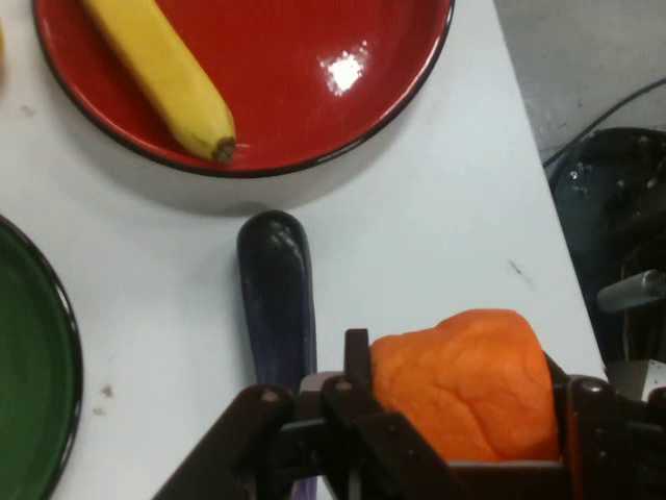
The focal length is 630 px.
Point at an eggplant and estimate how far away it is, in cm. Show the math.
Position in the image: (277, 297)
Endpoints: (242, 305), (312, 297)
Size in pixels = sqrt((312 - 242)^2 + (305 - 297)^2) = 70 px
True size: about 3.9 cm
Depth = focal length * true size / size in pixels = 630 * 3.9 / 70 = 35.1 cm
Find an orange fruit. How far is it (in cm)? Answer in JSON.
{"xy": [465, 384], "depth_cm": 14.3}
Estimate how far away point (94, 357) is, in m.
0.360
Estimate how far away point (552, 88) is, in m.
1.008
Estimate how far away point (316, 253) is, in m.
0.374
